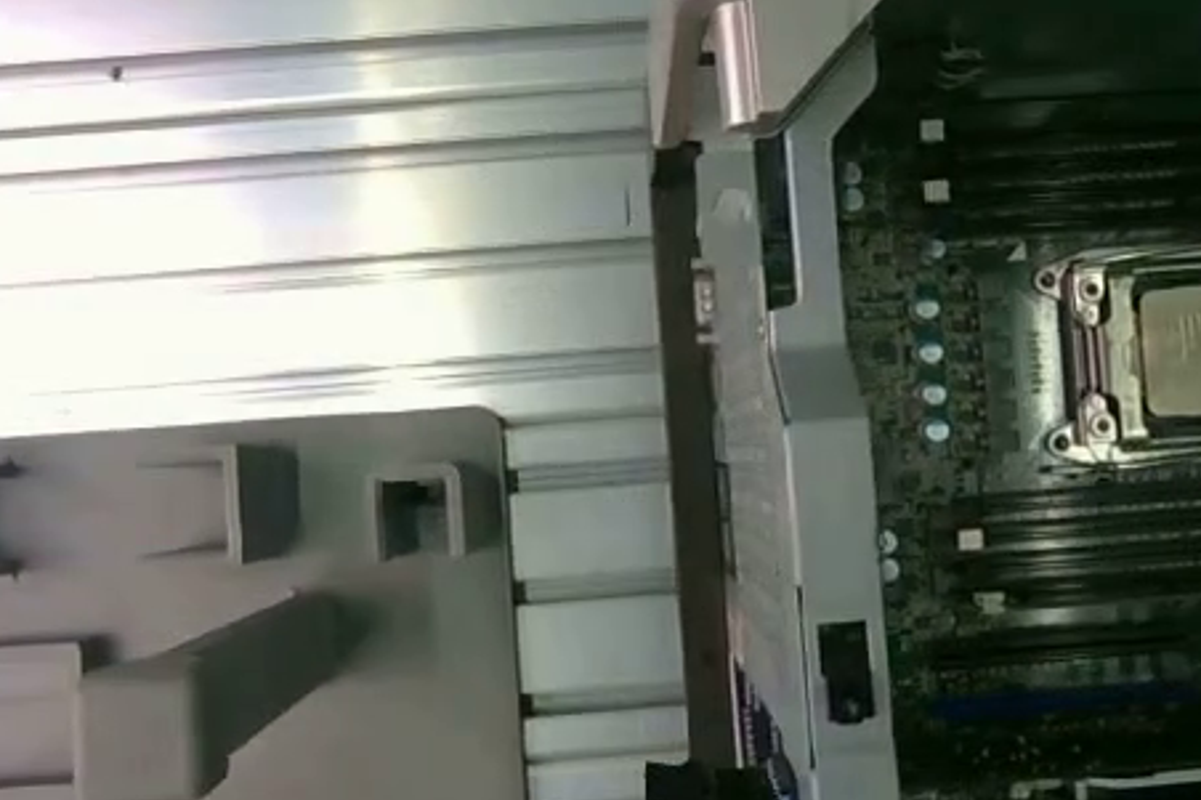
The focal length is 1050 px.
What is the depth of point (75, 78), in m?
0.374
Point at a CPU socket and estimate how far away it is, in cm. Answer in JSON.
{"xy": [1186, 336], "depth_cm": 35.4}
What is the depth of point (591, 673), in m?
0.369
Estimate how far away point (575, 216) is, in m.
0.375
